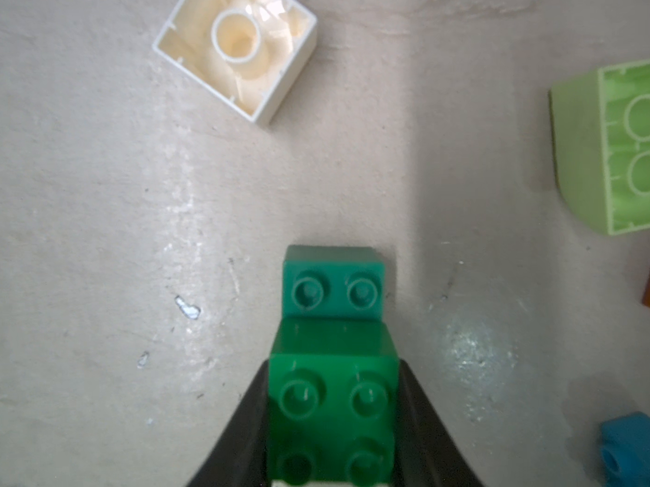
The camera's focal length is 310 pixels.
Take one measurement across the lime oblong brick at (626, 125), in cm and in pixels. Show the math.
Real size ≈ 4.8 cm
Edge pixels: (622, 64), (635, 231)
Apparent size = sqrt((635 - 622)^2 + (231 - 64)^2) = 168 px
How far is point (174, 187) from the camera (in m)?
0.107
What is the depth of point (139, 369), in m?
0.113
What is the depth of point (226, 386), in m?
0.116
